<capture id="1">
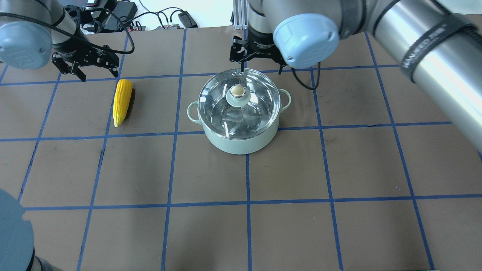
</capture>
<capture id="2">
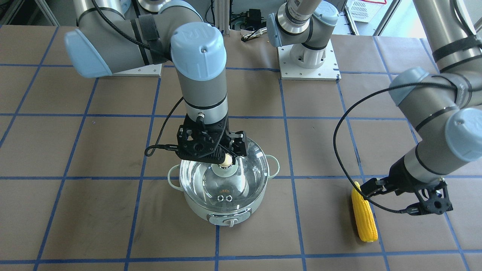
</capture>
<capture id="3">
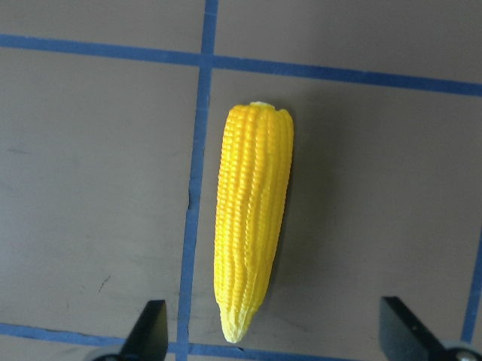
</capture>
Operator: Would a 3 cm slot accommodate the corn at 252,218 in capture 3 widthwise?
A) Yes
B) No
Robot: B
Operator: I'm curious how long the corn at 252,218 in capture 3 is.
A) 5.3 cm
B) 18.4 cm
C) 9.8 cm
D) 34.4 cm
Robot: B
